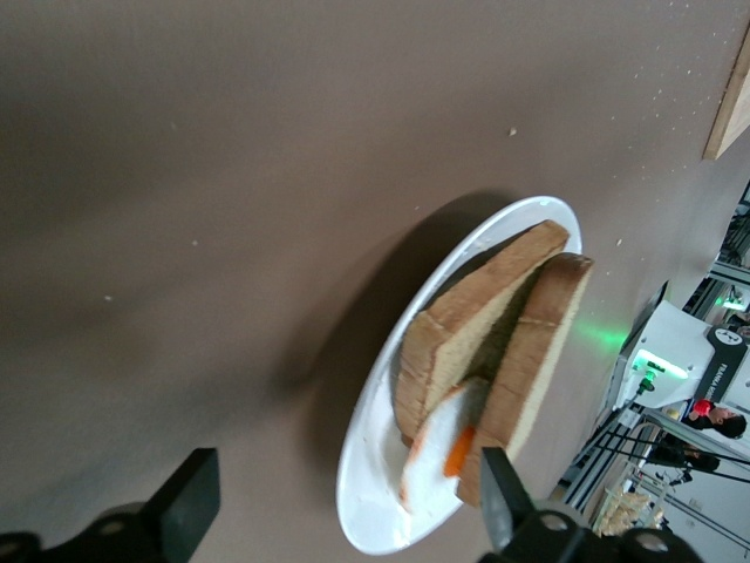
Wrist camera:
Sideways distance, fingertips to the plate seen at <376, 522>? right 0.9 cm
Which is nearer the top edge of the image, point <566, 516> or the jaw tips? the jaw tips
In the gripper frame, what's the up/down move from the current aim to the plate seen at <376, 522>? down 6.6 cm
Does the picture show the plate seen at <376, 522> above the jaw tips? no
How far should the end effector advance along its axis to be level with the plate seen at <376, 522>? 6.5 cm
